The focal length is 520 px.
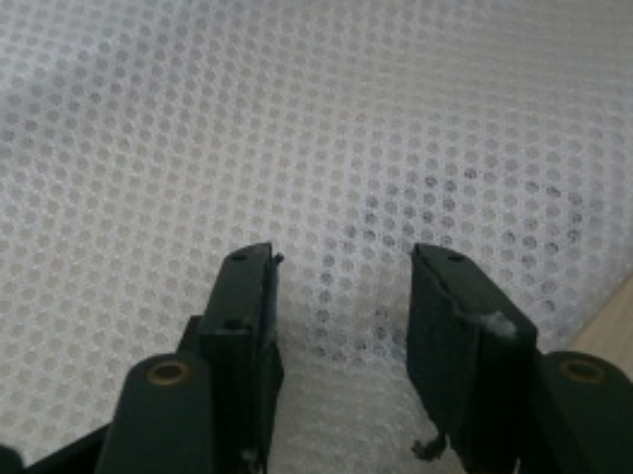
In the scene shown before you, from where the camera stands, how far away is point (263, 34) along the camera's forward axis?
6.12 inches

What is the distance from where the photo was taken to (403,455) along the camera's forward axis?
0.308 ft

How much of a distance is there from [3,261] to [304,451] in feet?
0.291

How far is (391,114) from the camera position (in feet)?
0.488

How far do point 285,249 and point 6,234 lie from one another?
2.89 inches

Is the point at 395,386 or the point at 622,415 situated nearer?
the point at 622,415

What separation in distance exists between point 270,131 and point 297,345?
66 mm

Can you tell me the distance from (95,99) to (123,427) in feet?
0.368

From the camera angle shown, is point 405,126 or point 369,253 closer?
point 369,253

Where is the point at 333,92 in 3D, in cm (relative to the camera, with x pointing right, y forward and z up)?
(0.5, 15.1, 4.1)

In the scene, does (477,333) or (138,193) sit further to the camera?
(138,193)

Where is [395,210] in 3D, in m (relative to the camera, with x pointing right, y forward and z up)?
(0.020, 0.131, 0.007)

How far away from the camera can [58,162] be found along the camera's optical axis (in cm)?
13.8

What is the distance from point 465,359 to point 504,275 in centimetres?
4.7

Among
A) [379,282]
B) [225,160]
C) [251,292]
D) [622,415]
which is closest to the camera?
[622,415]

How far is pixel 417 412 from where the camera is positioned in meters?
0.097

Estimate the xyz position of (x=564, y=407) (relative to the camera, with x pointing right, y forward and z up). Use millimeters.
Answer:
(30, 62, -20)

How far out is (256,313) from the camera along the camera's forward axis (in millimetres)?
77

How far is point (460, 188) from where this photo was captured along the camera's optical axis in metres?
0.138

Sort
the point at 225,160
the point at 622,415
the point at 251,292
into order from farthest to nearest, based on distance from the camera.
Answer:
the point at 225,160 > the point at 251,292 > the point at 622,415

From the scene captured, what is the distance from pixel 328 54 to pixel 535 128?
0.062 meters

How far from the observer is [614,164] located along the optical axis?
0.140 metres

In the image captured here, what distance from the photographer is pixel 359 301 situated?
10.9 cm
